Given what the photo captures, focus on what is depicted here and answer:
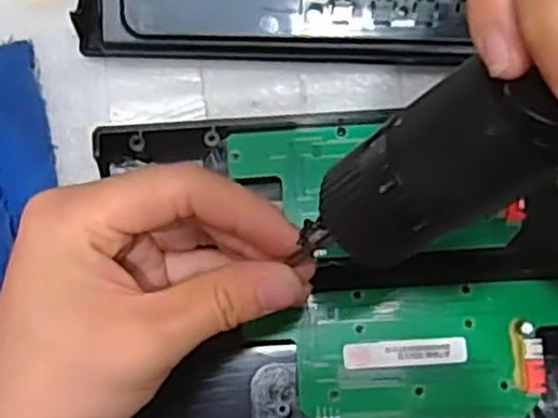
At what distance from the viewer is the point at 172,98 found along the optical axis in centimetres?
33.6

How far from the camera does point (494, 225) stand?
1.016 ft

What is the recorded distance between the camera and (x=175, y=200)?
232 millimetres

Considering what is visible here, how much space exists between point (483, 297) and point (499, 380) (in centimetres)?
3.4

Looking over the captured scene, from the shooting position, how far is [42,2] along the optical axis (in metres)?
0.34

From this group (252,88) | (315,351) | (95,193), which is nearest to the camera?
(95,193)

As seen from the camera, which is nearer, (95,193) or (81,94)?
(95,193)

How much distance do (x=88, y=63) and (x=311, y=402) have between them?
0.17 metres

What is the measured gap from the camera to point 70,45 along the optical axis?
339mm

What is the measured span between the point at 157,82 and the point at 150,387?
150 millimetres

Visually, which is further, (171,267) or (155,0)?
(155,0)

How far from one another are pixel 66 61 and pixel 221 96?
0.229ft

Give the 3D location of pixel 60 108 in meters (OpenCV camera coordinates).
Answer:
(-0.094, -0.043, 0.331)

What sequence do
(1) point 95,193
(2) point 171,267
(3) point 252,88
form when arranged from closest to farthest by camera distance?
(1) point 95,193 → (2) point 171,267 → (3) point 252,88

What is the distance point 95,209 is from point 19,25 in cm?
15.1

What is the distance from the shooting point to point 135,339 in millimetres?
228

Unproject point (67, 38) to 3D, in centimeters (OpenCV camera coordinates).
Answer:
(-9.3, -7.5, 34.0)

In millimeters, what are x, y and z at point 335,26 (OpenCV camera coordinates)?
(23, -73, 312)

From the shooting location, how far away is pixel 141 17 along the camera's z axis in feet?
1.02

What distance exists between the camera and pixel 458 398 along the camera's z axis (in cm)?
30.1

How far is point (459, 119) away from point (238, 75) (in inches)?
6.83

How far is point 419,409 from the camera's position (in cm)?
30.0

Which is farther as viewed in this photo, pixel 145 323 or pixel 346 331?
pixel 346 331
